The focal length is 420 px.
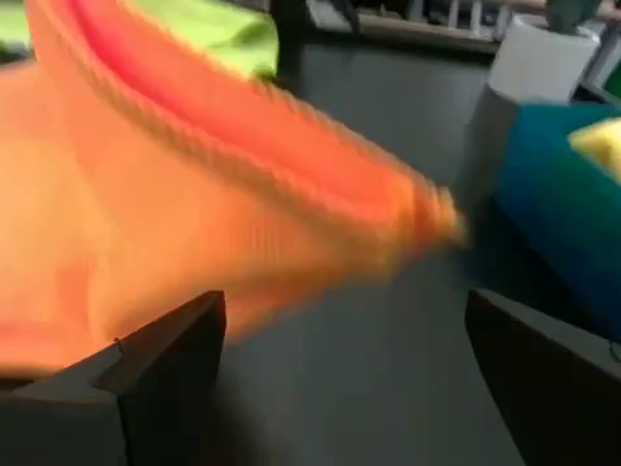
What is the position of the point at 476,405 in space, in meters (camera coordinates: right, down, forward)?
(0.070, 0.072, 0.175)

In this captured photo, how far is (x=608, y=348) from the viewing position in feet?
0.236

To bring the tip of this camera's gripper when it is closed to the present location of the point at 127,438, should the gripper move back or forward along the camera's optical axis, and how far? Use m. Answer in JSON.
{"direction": "back", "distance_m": 0.050}

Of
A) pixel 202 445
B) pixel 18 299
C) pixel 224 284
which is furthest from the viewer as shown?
pixel 18 299

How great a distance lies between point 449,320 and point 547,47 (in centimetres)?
37.9

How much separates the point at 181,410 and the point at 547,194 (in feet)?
0.796

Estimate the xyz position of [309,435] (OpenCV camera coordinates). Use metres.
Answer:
(0.000, 0.075, 0.154)

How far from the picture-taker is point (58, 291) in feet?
0.566

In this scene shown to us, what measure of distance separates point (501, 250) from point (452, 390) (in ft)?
0.377

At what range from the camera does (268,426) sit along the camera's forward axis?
0.154 m

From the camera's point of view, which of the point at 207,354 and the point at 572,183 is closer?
the point at 207,354

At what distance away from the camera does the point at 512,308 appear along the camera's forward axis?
0.300 ft

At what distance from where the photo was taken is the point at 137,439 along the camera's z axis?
0.206ft

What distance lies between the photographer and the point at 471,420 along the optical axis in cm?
17.0

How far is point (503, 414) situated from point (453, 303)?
0.133 metres

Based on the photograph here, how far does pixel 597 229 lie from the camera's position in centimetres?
21.2

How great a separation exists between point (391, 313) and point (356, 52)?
1.368 ft

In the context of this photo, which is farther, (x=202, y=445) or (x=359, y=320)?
(x=359, y=320)

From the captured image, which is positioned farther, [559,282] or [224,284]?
[559,282]

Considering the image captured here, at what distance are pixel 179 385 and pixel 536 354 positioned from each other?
0.067m

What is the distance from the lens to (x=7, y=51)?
365 millimetres

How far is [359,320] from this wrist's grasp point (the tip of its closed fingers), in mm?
95

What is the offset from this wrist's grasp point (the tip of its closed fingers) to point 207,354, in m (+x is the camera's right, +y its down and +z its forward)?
(-0.031, 0.008, -0.018)

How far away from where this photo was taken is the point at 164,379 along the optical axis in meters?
0.071

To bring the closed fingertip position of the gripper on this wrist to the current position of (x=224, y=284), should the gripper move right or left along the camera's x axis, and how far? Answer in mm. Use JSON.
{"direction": "left", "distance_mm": 34}

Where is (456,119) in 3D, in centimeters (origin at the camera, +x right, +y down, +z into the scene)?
(14.2, -11.1, 41.2)

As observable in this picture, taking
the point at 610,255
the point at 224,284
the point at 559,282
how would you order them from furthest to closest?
the point at 559,282 > the point at 610,255 > the point at 224,284
